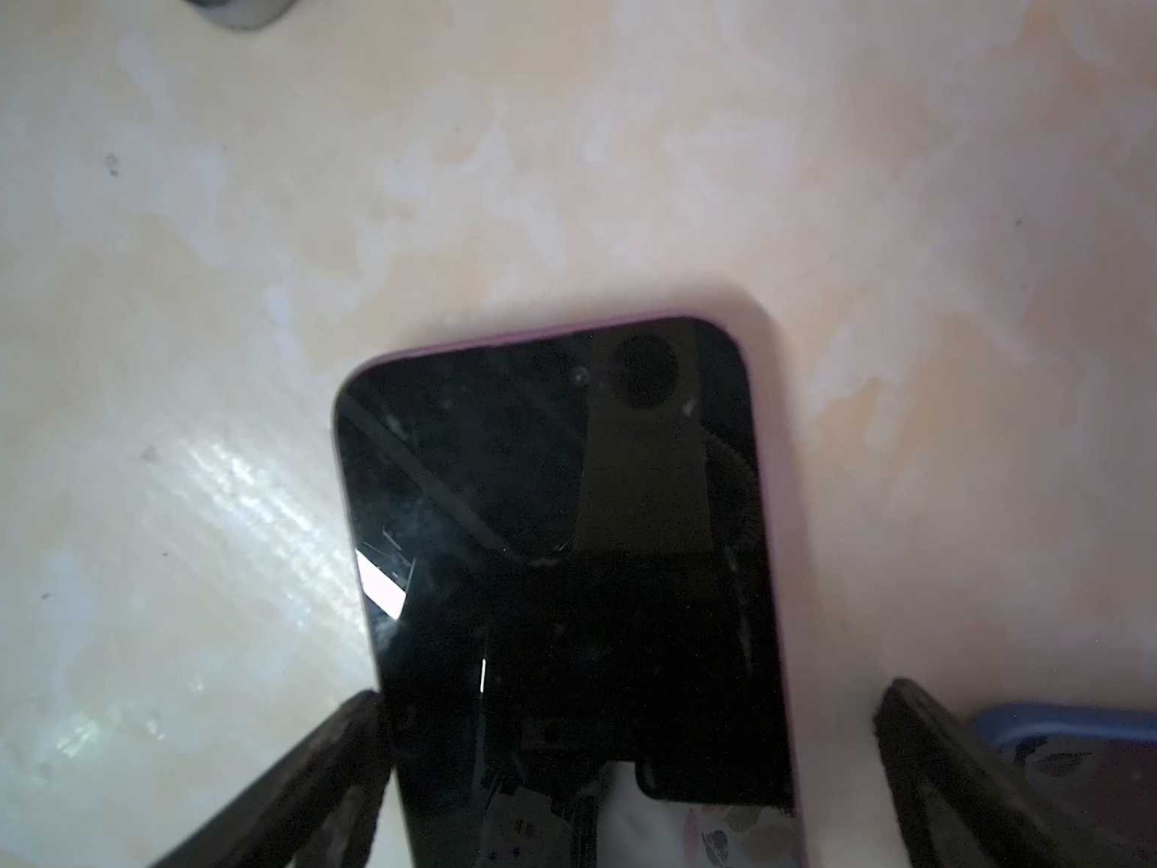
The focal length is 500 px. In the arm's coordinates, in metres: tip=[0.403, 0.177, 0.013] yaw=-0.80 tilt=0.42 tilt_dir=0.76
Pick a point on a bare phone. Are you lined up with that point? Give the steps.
Bare phone: pixel (550, 465)
Where the gripper would land: (626, 712)
Gap right in the picture ~ -0.013 m
Gap up in the picture ~ 0.044 m
Picture right, in the arm's axes = (cos(yaw), sin(yaw)) = (cos(-0.80), sin(-0.80)) = (0.697, -0.717)
Picture up, in the arm's axes = (-sin(yaw), cos(yaw)) = (0.717, 0.697)
Move = gap right * picture right + gap up * picture up = -0.013 * (0.697, -0.717) + 0.044 * (0.717, 0.697) = (0.022, 0.040) m
Target = tip + move = (0.403, 0.177) + (0.022, 0.040) = (0.425, 0.217) m
Distance to move = sqrt(0.022**2 + 0.040**2) = 0.046 m
Lined up (within 0.02 m)? 0.046 >= 0.02, so no
